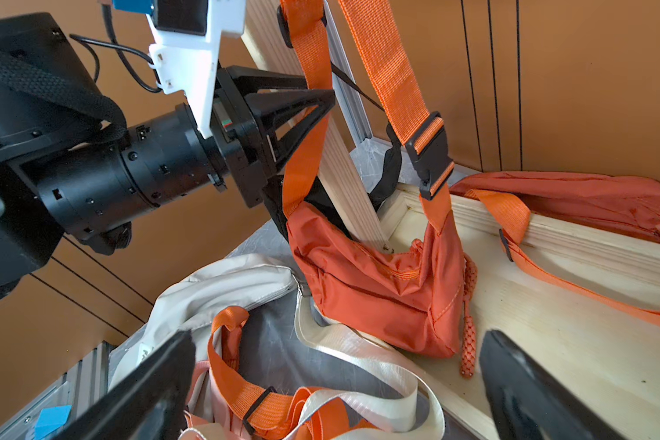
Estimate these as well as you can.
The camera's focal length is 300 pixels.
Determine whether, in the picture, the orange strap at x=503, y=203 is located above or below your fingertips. above
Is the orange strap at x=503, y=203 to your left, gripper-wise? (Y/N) N
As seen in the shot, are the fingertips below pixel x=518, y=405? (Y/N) N
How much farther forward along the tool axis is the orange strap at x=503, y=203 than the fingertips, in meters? approx. 0.269 meters
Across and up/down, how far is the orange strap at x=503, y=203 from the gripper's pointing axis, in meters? right by 0.213 meters; down by 0.111 meters
